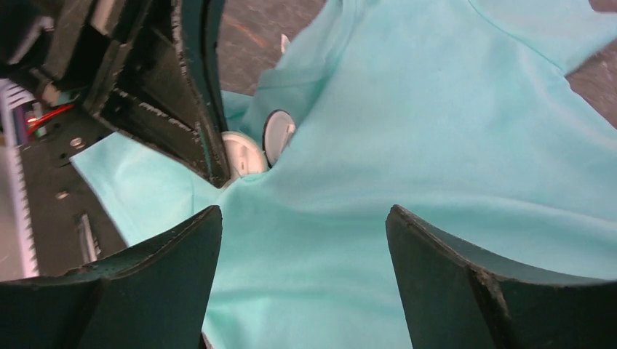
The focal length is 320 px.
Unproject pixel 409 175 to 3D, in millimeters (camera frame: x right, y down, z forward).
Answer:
(92, 0, 279)

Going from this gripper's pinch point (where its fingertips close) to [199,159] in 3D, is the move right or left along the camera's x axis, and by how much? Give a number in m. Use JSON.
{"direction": "left", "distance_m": 0.063}

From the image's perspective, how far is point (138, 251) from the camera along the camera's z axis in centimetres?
9.0

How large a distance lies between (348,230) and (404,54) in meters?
0.188

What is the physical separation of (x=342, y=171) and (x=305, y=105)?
3.11 inches

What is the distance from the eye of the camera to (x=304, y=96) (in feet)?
1.037

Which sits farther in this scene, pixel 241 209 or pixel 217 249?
pixel 241 209

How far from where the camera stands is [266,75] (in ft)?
1.063

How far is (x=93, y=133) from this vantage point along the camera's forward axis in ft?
1.061

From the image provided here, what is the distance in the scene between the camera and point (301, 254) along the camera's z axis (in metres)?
0.259

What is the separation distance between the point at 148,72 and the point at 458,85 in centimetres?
26.8

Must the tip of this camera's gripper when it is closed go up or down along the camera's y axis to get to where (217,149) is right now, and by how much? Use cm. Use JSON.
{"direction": "up", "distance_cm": 3.2}

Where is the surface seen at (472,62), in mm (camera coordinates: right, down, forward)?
(162, -111, 306)

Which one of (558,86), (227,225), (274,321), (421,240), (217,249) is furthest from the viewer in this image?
(558,86)

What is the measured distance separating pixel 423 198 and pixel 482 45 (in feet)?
0.561

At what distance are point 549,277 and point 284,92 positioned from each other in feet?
0.924

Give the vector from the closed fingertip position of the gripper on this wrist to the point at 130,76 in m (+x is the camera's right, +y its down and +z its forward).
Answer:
(-0.090, -0.068, 0.013)

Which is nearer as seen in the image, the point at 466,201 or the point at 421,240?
the point at 421,240

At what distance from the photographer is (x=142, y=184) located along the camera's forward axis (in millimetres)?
296

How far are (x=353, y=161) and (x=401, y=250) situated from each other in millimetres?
167

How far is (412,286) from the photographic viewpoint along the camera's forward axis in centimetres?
11.3

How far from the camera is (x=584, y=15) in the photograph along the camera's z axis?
0.996 feet

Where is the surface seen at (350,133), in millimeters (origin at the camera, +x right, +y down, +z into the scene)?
(41, -40, 297)

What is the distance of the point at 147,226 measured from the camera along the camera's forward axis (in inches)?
11.08

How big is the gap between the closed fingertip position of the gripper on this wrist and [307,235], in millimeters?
120

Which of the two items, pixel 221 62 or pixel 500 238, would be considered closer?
pixel 500 238

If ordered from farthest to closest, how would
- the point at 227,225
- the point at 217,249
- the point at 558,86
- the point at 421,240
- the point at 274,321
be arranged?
the point at 558,86 > the point at 227,225 > the point at 274,321 > the point at 217,249 > the point at 421,240
